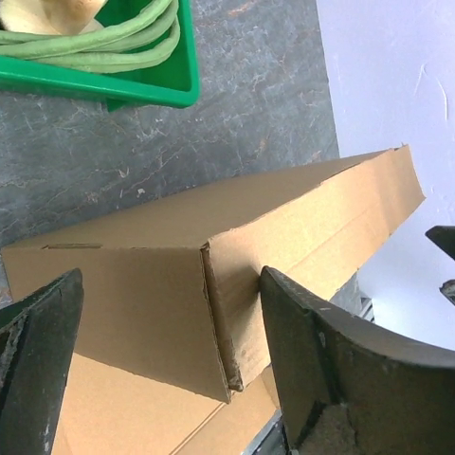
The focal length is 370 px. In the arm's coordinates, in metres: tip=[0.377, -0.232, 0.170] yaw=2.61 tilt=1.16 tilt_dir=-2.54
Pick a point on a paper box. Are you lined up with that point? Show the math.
Paper box: at (171, 265)
Where the gripper would land if lowered vertically: (169, 276)
Offset right in the picture ≈ -0.008 m
Offset up in the picture ≈ 0.004 m
Picture right, in the arm's axes = (cos(yaw), sin(yaw)) = (cos(2.61), sin(2.61)) = (-0.862, 0.507)
Picture up, in the arm's axes = (-sin(yaw), cos(yaw)) = (-0.507, -0.862)
Move = offset right × picture right + offset up × picture up = -0.008 × (-0.862, 0.507) + 0.004 × (-0.507, -0.862) = (0.005, -0.008) m
Target = tip + move = (0.377, -0.232) + (0.005, -0.008) = (0.382, -0.240) m
Distance to move = √(0.005² + (-0.008)²) = 0.009 m
Lined up (within 0.02 m)? 0.009 < 0.02, so yes
